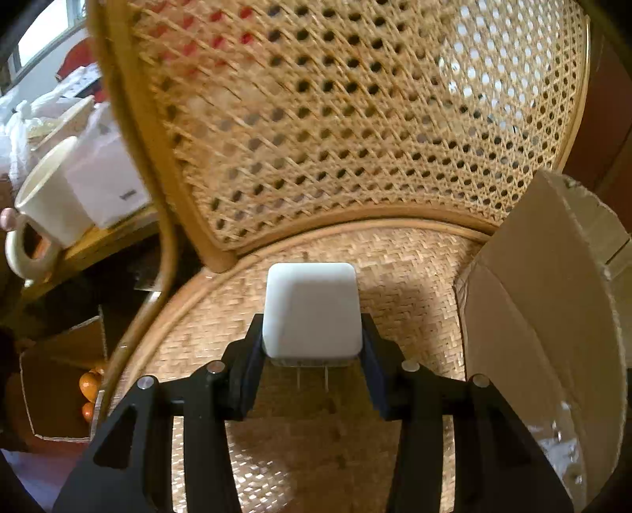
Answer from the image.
1. How far do you reckon the woven chair seat at (395, 276) is from the cane backrest at (355, 118)? Use a full sentence.
Measured point to point, the woven chair seat at (395, 276) and the cane backrest at (355, 118) are 108 millimeters apart.
2. From where this photo was taken, how far away is the woven chair seat at (395, 276)? Use a full sentence.
The distance from the camera to the woven chair seat at (395, 276) is 166 millimeters.
3. Along the viewing direction, how far away is the surface at (162, 186)? Tell me briefly.
The surface at (162, 186) is at a depth of 114 millimeters.
4. What's the length of the vector from the surface at (162, 186) to the white plug adapter at (311, 310)? Use a full sentence.
Between the surface at (162, 186) and the white plug adapter at (311, 310), the distance is 105 millimeters.
5. which one is more distant the cane backrest at (355, 118) or the white plug adapter at (311, 310)
Use a full sentence.
Out of the cane backrest at (355, 118) and the white plug adapter at (311, 310), the one further from the camera is the cane backrest.
6. Depth to the surface at (421, 304), please. Use a full sentence.
The camera sees the surface at (421, 304) at a depth of 153 millimeters.
